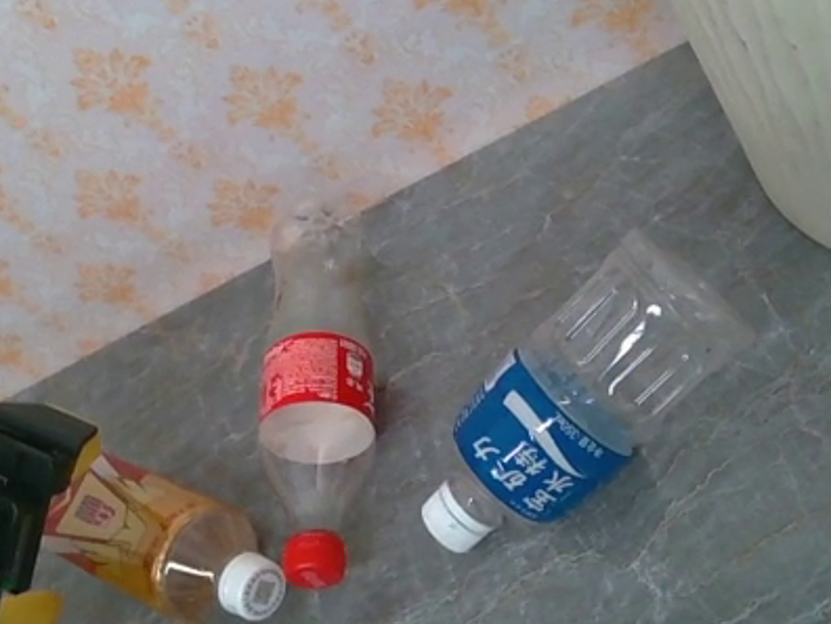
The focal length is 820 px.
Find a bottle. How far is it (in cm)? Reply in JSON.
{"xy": [569, 404], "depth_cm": 32.5}
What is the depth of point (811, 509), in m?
0.313
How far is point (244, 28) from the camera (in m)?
0.482
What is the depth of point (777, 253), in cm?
37.5
